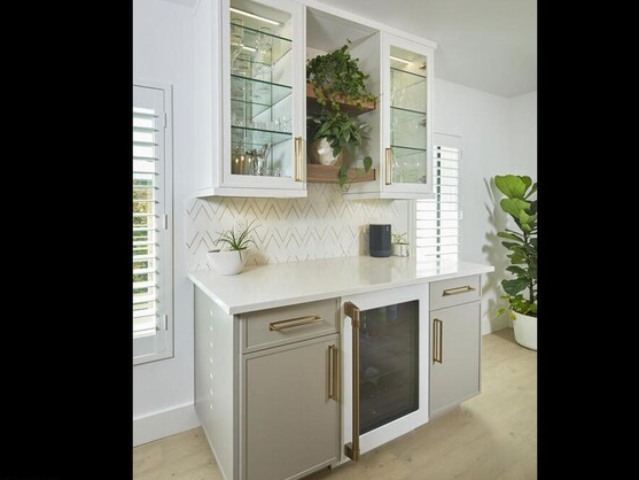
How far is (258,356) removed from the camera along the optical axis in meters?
1.44

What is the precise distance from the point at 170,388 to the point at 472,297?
1729 millimetres

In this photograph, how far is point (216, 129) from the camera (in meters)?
1.72

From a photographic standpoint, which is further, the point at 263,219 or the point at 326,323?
the point at 263,219

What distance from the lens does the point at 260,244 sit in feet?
7.26

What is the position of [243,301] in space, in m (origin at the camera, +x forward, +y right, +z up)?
(1.42, -0.28, -0.23)

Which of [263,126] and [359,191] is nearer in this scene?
[263,126]

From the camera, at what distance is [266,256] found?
7.34ft

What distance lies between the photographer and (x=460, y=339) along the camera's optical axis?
209 cm

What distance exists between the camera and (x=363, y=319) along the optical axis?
1.77 metres

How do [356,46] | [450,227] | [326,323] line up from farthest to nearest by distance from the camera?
[450,227], [356,46], [326,323]

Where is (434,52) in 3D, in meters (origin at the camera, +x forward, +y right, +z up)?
(2.51, 0.79, 1.29)

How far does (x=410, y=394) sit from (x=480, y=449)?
43 cm

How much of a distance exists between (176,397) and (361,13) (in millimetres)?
2313

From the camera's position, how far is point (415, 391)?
6.41 feet

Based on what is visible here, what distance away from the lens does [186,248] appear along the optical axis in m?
2.03

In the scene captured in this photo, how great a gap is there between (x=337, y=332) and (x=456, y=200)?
214 cm

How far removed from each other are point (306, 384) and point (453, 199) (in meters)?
2.32

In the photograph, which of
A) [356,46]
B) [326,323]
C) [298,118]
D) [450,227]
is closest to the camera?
[326,323]

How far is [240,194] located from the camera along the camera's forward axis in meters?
1.75

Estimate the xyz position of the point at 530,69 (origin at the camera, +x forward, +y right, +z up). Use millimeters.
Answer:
(2844, 1664, 1344)

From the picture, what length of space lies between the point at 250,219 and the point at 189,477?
4.16 feet

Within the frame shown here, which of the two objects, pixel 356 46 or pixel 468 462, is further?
pixel 356 46
